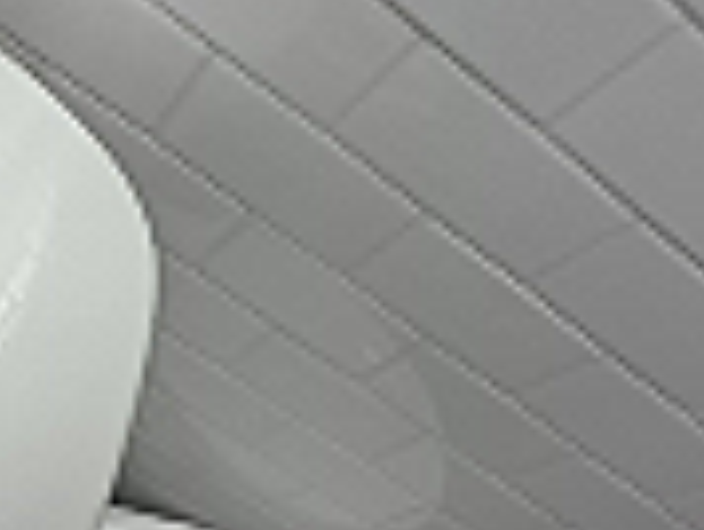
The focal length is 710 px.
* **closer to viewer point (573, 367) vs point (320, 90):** point (320, 90)
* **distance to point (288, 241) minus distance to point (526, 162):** 6.7 cm
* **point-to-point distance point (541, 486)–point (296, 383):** 21.3 cm
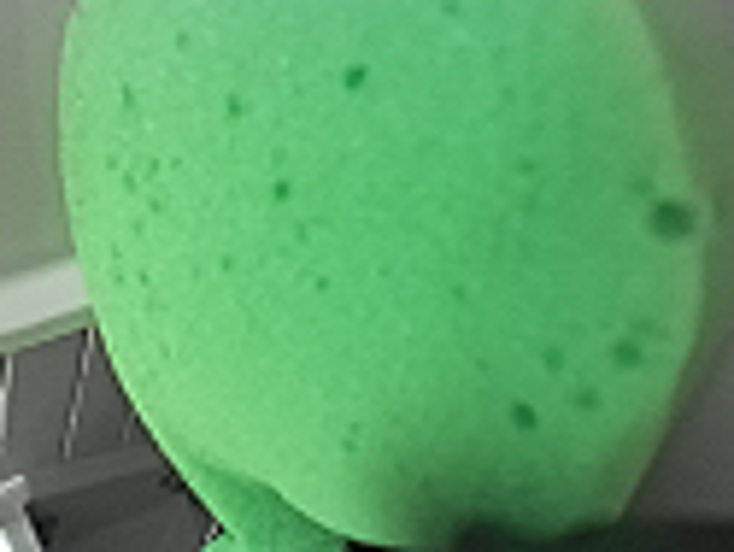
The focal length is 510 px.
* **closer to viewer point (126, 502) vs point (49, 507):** point (49, 507)
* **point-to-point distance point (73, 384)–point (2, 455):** 11.8 cm
